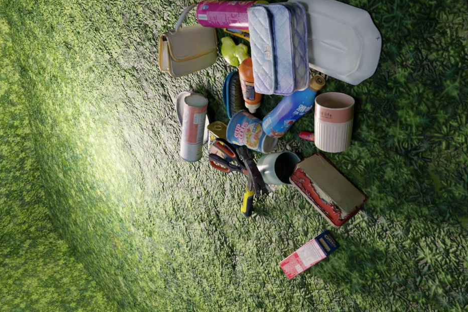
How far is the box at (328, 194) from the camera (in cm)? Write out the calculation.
Opposite edges: (299, 161), (354, 216)
True size across the line of sight: about 17.6 cm
Size in the image = sqrt((354 - 299)^2 + (216 - 161)^2) = 78 px
Focal length: about 460 px
Depth = focal length * true size / size in the image = 460 * 17.6 / 78 = 103.8 cm
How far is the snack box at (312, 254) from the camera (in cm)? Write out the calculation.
Opposite edges: (284, 271), (334, 238)
True size across the line of sight: about 16.1 cm
Size in the image = sqrt((334 - 284)^2 + (271 - 238)^2) = 60 px
Depth = focal length * true size / size in the image = 460 * 16.1 / 60 = 123.4 cm
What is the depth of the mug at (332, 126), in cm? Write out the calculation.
Opposite edges: (335, 92), (331, 152)
True size across the line of sight: about 13.1 cm
Size in the image = sqrt((335 - 331)^2 + (152 - 92)^2) = 60 px
Depth = focal length * true size / size in the image = 460 * 13.1 / 60 = 100.4 cm
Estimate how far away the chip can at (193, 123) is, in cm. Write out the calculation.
Opposite edges: (195, 93), (189, 162)
True size across the line of sight: about 20.6 cm
Size in the image = sqrt((195 - 189)^2 + (162 - 93)^2) = 69 px
Depth = focal length * true size / size in the image = 460 * 20.6 / 69 = 137.3 cm
